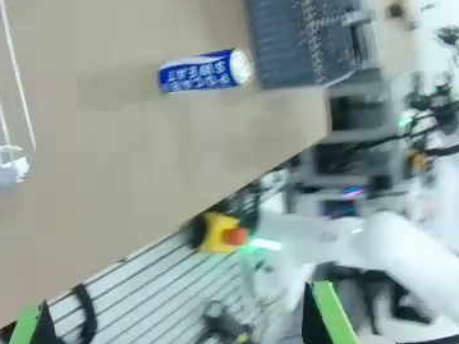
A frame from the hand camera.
Question: Let's figure out how wide the blue-and-white can located at (225, 68) is. Measure in metres.
Answer: 0.05 m

Question: What's the overall length of the blue-and-white can located at (225, 68) in metres?
Answer: 0.14 m

